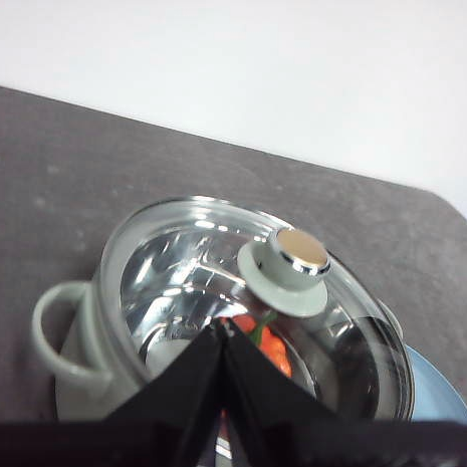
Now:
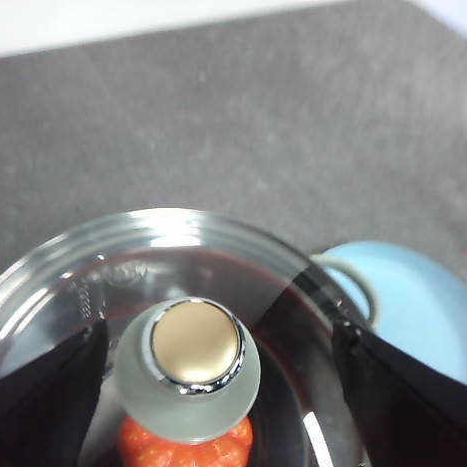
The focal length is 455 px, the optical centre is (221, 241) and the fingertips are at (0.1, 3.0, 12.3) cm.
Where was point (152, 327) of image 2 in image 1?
[276, 232]
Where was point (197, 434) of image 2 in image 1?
[295, 307]
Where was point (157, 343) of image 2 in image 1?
[280, 238]
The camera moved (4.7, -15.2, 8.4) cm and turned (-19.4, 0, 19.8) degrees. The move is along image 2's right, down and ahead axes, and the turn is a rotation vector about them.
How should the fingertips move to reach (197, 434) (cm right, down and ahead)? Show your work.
Match in image 1: (295, 307)
Lens distortion: small
Without the rotation = (295, 307) rotated by (19.4, 0, -19.8) degrees = (288, 125)
Shift in y = 125 - 434 = -309 px
Pixels from centre = 125 - 241 = -116 px
Depth = (focal length × move down - pixels from centre × move ahead) / shift = (455 × (-15.2) - (-116) × 8.4) / (-309) = (-6916 - (-974.4)) / (-309) = -5941.6 / (-309) = 19.2 cm
Right of the camera = (x - centre x) × depth / focal length = (197 - 221) × 19.2 / 455 = -1.0 cm
Down from the camera = (y - centre y) × depth / focal length = (434 - 241) × 19.2 / 455 = 8.1 cm
Offset = (right, down, depth) - fingertips = (-1.0, 8.1, 19.2) - (0.1, 3.0, 12.3) = (-1.1, 5.1, 6.9) cm
Between the fingers? no
